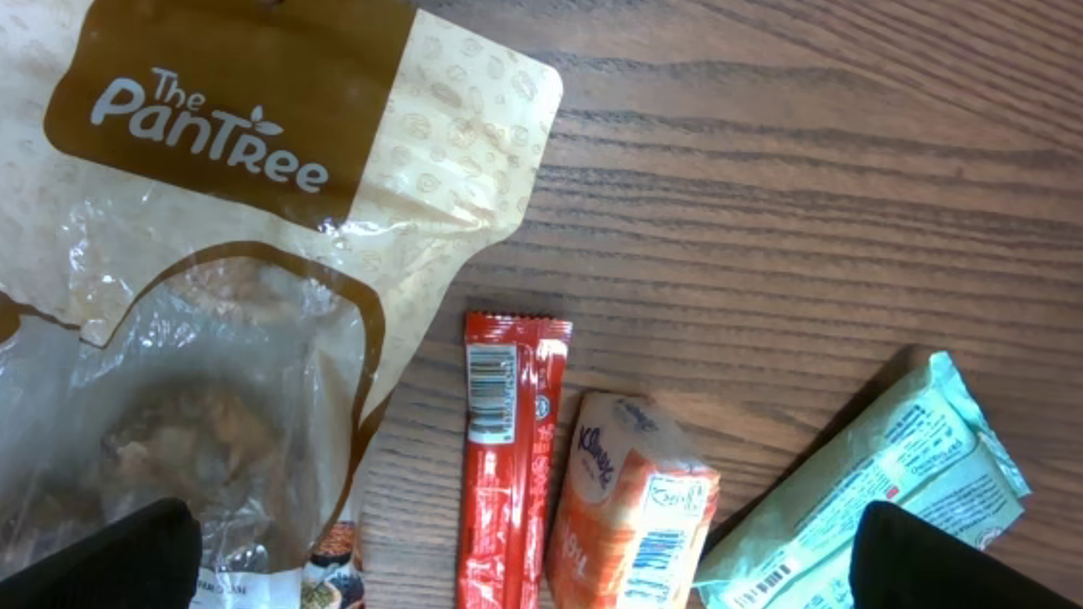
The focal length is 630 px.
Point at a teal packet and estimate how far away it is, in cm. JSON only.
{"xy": [916, 455], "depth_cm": 22.4}
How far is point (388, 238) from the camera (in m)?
0.160
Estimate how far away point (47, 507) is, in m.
0.161
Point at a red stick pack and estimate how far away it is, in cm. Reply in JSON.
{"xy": [513, 344], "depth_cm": 19.5}
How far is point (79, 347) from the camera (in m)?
0.161
